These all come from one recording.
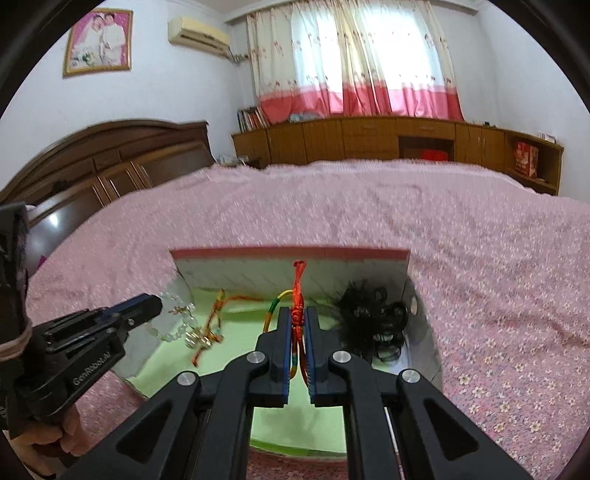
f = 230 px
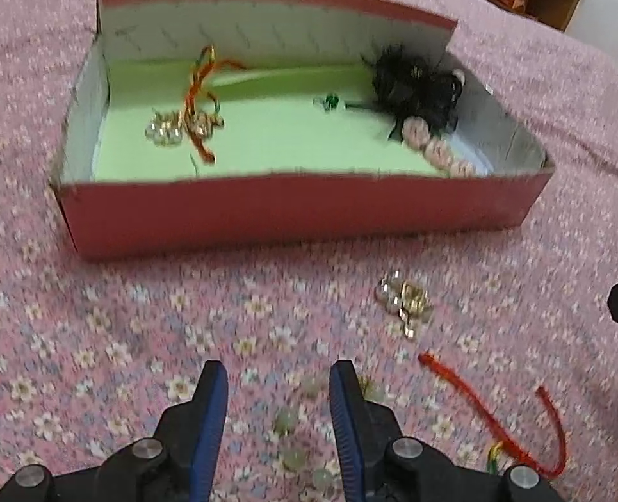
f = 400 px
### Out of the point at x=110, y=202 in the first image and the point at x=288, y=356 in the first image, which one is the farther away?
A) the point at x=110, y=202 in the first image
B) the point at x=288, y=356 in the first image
A

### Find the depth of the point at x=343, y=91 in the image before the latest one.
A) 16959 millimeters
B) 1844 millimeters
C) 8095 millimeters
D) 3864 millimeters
B

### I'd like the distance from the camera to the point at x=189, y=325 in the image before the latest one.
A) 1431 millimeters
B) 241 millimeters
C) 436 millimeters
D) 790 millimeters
B

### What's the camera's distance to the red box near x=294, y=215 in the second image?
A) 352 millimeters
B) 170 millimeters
B

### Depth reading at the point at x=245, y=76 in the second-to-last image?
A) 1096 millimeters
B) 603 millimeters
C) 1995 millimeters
C

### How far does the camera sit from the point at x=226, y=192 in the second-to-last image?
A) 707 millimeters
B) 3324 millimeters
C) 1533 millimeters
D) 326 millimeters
A

